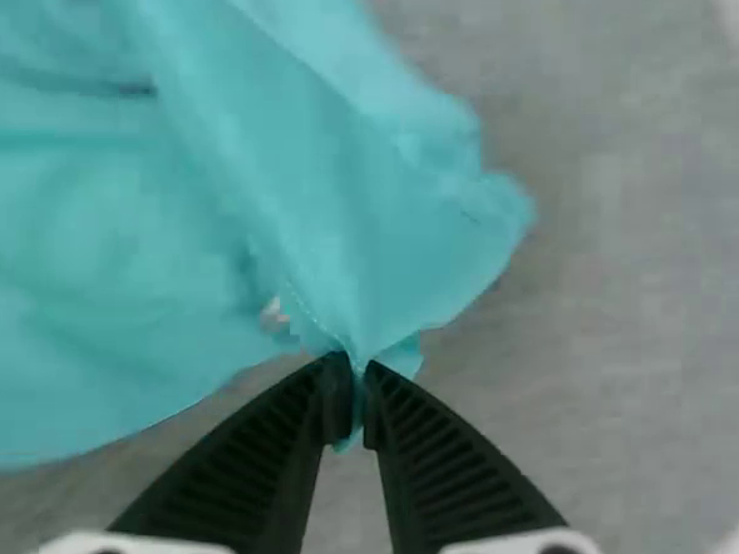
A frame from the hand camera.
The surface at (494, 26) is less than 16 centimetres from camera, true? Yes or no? No.
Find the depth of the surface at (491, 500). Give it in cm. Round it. 9
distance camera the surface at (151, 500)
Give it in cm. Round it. 8
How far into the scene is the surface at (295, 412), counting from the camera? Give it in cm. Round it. 11
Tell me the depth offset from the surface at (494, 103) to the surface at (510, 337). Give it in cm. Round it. 4
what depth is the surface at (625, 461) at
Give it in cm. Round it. 37
